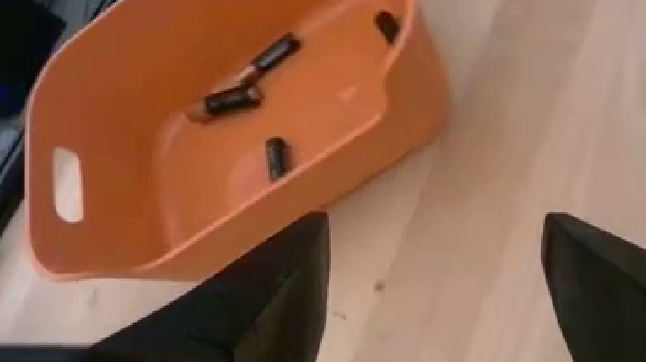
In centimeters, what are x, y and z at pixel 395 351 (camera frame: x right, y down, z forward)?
(3.2, 7.4, 24.2)

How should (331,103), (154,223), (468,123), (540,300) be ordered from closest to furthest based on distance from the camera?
(540,300)
(468,123)
(331,103)
(154,223)

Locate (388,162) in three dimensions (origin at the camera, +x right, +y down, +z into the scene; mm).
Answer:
(32, -9, 261)

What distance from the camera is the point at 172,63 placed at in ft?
1.129

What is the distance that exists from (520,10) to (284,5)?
136 millimetres

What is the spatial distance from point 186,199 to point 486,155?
0.184 metres

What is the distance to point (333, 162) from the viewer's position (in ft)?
0.772

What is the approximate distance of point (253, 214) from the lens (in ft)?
0.808

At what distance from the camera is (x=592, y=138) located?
22.5 cm

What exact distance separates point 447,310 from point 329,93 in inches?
5.54

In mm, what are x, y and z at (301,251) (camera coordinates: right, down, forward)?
(-3, 11, 88)

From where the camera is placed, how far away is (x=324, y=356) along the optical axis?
260 millimetres

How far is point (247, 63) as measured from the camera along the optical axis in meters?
0.349

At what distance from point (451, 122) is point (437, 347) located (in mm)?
107

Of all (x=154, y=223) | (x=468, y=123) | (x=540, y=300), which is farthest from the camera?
(x=154, y=223)

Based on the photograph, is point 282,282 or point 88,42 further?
point 88,42

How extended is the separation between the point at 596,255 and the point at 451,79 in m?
0.204

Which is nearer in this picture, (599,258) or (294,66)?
(599,258)

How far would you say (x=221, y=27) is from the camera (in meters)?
0.329

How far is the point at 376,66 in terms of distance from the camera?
0.301 metres

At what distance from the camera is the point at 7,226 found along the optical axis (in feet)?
1.417

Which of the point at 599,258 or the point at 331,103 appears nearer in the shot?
the point at 599,258
